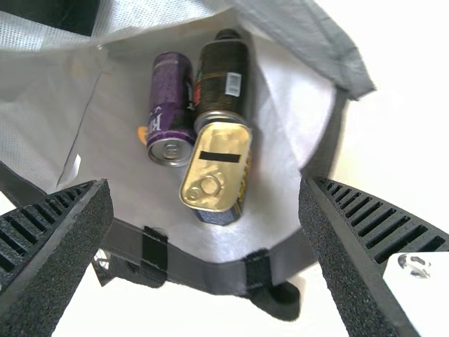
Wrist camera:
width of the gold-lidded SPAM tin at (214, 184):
6 centimeters
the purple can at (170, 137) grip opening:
5 centimeters
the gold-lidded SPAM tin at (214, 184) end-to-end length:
10 centimeters
